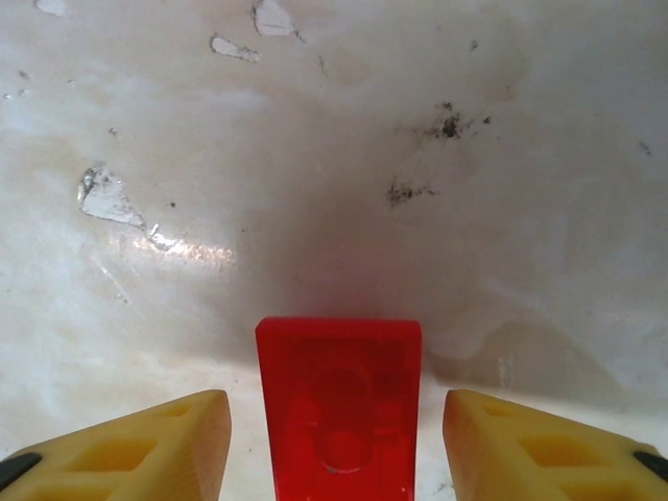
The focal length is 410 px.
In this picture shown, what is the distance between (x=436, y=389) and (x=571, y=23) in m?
0.09

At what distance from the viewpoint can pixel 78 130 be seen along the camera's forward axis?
0.09 metres

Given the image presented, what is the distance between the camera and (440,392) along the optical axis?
106mm

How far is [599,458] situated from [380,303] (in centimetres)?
5.1

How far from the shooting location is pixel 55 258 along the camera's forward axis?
0.350ft

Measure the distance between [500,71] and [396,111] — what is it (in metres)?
0.02

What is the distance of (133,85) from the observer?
0.09m

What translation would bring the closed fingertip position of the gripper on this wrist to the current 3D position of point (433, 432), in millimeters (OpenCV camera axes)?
(27, 13, 18)

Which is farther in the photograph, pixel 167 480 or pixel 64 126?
pixel 64 126

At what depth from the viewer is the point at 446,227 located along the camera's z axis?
91 millimetres

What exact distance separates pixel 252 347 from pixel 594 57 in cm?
9.9

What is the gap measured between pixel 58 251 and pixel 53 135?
0.098ft

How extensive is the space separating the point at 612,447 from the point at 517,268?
39mm

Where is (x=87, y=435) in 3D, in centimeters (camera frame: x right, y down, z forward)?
(-4.2, 3.1, 6.9)

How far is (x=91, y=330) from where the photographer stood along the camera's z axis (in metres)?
0.11

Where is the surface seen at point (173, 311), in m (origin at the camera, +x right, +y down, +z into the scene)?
(-0.042, 0.015, 0.108)

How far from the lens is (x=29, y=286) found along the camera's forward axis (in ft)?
0.36

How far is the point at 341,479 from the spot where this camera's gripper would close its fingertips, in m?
0.01

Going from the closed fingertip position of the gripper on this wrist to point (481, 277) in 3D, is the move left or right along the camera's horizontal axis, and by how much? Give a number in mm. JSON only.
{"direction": "right", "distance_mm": 33}

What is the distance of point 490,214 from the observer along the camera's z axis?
8.8 cm

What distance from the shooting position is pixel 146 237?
0.10 m

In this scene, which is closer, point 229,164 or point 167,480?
point 167,480

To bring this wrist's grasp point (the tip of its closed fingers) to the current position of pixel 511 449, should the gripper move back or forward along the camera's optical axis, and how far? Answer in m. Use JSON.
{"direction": "back", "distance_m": 0.029}

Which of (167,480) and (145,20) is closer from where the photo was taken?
(167,480)

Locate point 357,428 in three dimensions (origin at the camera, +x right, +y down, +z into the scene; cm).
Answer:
(0.5, 3.5, 8.3)
